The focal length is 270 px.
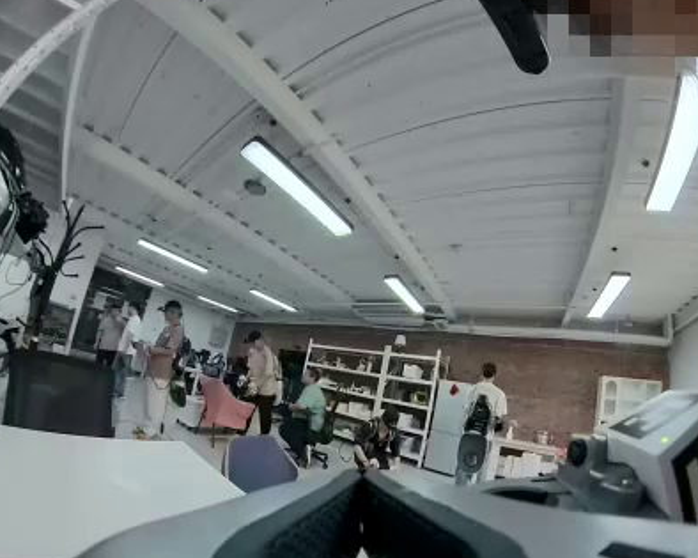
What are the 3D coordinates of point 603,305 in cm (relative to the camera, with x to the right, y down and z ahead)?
(311.3, 16.1, 256.8)

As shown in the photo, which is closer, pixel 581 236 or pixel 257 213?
pixel 581 236

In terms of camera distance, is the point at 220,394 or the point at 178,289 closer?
the point at 220,394

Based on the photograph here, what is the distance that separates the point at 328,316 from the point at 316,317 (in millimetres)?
301

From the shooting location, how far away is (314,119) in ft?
6.35

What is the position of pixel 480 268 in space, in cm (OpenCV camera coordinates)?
(174.4, -18.9, 340.8)

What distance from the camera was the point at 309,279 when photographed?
4.70m

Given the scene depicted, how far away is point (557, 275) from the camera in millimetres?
3021

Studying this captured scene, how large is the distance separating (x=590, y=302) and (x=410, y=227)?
294.7 centimetres

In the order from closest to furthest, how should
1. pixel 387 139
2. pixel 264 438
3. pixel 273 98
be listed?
1. pixel 264 438
2. pixel 273 98
3. pixel 387 139

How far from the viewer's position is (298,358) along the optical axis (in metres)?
5.36

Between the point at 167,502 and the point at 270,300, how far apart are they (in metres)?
5.10

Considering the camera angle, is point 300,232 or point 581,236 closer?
point 581,236

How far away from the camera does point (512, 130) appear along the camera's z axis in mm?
1677

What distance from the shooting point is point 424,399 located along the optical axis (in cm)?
415.6

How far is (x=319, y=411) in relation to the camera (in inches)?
125.70

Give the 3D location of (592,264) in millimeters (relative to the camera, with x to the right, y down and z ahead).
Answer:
(2605, -285, 2350)

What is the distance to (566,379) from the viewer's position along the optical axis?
352.6cm

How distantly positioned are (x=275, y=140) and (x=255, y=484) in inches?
97.19

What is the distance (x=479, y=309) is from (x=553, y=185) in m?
2.98

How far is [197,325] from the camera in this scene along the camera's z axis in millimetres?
4981

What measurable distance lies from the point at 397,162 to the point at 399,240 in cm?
95.3

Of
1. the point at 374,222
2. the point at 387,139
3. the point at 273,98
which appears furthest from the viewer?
the point at 374,222
